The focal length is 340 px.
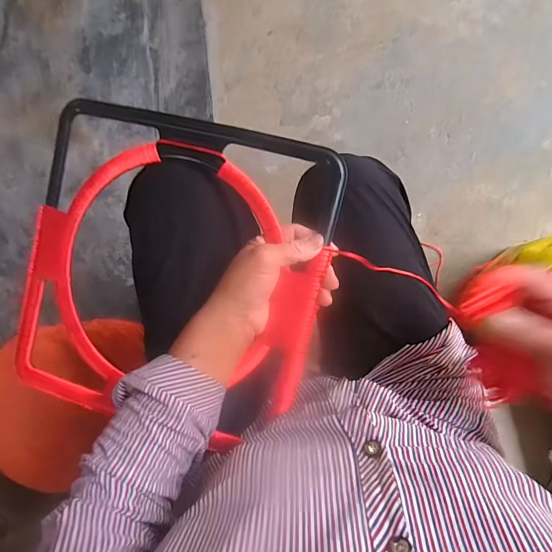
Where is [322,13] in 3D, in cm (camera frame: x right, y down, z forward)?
(10.7, -57.8, 80.3)

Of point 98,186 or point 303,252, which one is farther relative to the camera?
point 98,186

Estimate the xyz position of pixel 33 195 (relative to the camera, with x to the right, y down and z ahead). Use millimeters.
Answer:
(-647, -212, 986)

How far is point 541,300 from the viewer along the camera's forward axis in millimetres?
253

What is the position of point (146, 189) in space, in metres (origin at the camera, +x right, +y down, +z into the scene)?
(-0.137, -0.091, 0.384)

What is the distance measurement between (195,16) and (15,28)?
497 mm

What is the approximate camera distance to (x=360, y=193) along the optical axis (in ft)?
1.373

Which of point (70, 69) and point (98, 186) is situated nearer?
point (98, 186)

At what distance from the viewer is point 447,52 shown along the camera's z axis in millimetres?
765

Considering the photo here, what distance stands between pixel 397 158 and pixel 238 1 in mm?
507

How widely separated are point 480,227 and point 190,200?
2.116ft

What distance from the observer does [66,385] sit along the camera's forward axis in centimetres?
39.5

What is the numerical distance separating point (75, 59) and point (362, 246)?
959mm

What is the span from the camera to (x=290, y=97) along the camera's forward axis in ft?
2.645

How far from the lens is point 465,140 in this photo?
0.745 m

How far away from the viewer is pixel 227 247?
1.251 ft

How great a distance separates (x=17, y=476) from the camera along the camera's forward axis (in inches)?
24.65

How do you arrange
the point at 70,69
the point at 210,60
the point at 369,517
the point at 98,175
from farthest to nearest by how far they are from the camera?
the point at 70,69 > the point at 210,60 > the point at 98,175 > the point at 369,517

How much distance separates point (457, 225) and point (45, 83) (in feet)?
3.545

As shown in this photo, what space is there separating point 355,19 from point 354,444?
88.1 cm

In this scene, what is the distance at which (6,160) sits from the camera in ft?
3.241

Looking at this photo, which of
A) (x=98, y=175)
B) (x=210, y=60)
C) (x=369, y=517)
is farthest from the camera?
(x=210, y=60)

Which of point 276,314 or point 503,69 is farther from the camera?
point 503,69
